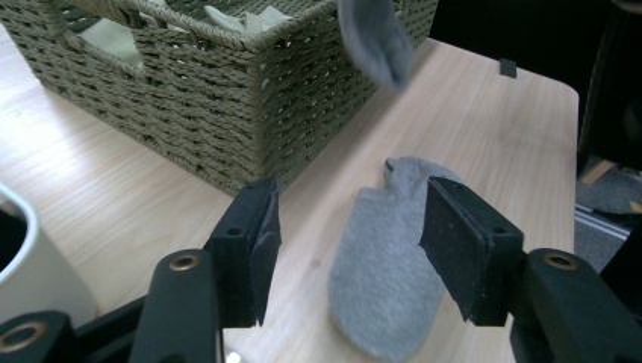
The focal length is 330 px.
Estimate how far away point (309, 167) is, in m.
0.26
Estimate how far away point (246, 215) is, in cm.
8.1
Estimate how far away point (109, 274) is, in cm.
18.7
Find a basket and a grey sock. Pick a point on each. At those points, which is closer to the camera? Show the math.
Basket: pixel (236, 102), depth ≈ 17.1 cm
Grey sock: pixel (386, 289), depth ≈ 19.8 cm
Compare the depths: 17.1 < 19.8
Answer: basket
